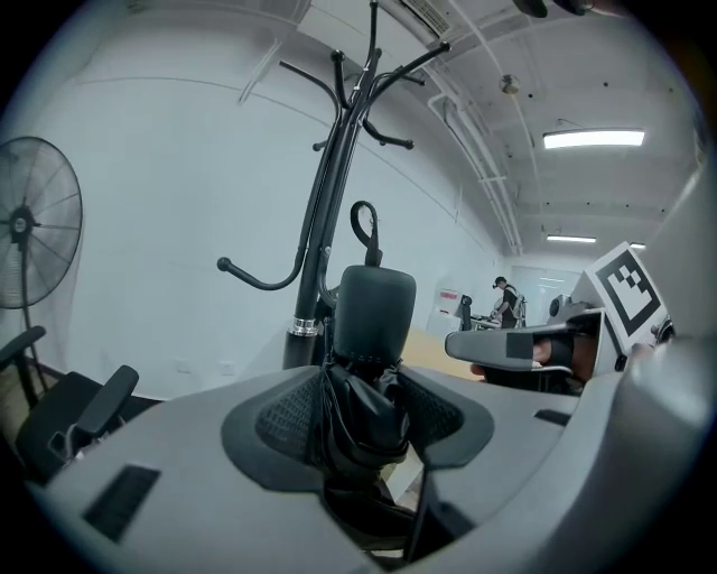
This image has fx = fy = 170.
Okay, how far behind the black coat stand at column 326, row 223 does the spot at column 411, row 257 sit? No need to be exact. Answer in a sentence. The distance from the camera to the spot at column 411, row 257 exceeds that to the black coat stand at column 326, row 223 by 148 centimeters.
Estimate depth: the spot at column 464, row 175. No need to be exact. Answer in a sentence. Measured from the camera, the spot at column 464, row 175 is 229 centimeters away.
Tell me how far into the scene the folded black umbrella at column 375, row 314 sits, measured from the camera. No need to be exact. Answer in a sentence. The folded black umbrella at column 375, row 314 lies at roughly 9 centimeters from the camera.
